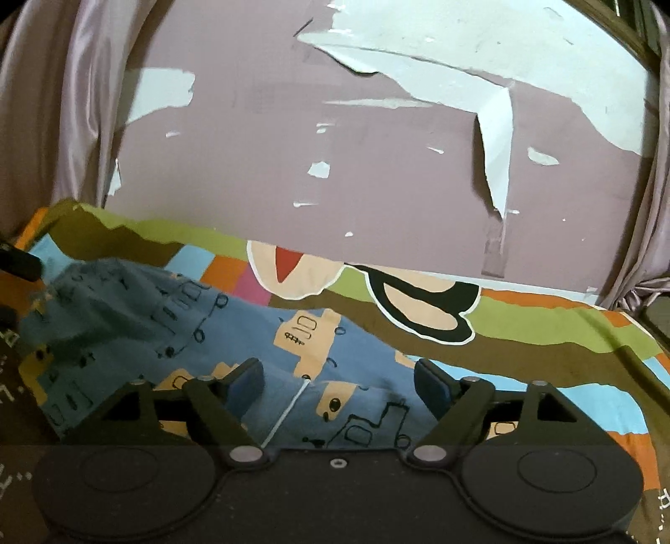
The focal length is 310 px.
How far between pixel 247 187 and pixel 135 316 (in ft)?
0.838

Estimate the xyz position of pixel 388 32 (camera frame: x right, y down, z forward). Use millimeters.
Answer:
(64, -334, 309)

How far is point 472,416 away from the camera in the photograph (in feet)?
0.228

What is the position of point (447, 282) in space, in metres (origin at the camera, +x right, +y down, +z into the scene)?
(0.137, -0.005, 0.385)

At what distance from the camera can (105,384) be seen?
0.154 metres

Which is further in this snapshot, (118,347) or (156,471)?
(118,347)

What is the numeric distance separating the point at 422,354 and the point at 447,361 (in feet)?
0.079

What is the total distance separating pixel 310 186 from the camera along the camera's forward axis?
0.402 m

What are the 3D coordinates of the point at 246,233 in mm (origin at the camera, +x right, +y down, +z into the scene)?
(-132, -75, 426)

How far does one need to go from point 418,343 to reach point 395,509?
0.243 m

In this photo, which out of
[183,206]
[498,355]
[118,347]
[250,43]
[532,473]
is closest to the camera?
[532,473]

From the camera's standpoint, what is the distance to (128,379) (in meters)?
0.166

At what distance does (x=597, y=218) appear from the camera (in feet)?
1.367

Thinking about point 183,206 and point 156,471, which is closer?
point 156,471

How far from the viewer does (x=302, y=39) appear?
312mm

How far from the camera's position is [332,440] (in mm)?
163

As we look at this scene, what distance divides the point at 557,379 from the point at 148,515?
326 mm

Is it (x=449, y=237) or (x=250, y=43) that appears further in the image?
(x=449, y=237)

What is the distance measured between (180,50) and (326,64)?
214 mm

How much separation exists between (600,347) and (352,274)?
1.073ft

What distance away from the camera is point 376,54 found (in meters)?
0.324

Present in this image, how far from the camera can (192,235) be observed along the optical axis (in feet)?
1.135

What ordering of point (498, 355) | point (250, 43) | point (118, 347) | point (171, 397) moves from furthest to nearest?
point (250, 43)
point (498, 355)
point (118, 347)
point (171, 397)
